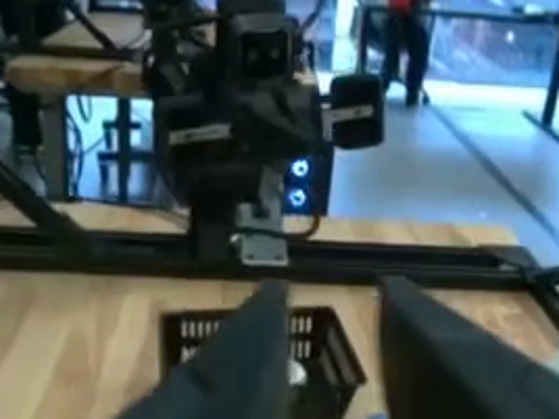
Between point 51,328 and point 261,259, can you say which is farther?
point 261,259

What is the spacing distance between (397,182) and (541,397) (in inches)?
125.95

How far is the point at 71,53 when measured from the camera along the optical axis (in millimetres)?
1753

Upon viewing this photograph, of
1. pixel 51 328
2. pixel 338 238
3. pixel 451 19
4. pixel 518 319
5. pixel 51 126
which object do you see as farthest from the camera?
pixel 451 19

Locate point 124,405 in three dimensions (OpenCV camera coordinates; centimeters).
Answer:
(-12.6, 15.8, 55.0)

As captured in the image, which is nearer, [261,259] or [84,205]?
[261,259]

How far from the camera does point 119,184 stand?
8.272 feet

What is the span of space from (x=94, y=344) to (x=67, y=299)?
0.293 feet

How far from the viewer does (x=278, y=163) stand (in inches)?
20.34

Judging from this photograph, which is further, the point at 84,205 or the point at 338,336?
the point at 84,205

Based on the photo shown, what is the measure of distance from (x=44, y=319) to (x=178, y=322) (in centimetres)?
15.2

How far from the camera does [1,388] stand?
0.558 metres

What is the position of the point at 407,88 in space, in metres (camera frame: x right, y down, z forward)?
(0.811, -0.766, 4.277)

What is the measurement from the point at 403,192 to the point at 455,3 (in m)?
1.900

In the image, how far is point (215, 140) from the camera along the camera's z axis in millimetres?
534

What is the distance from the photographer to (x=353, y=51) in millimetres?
4371

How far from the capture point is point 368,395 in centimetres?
58.6

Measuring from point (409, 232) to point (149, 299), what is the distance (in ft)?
1.157

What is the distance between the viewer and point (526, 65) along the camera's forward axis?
14.715ft

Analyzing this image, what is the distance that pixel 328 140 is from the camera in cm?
58.1

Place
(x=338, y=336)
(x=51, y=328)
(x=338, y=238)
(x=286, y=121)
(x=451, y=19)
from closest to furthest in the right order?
(x=286, y=121), (x=338, y=336), (x=51, y=328), (x=338, y=238), (x=451, y=19)

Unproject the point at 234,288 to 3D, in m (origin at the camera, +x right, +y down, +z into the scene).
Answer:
(-0.048, 0.085, 0.735)

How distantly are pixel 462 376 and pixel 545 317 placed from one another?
0.710m
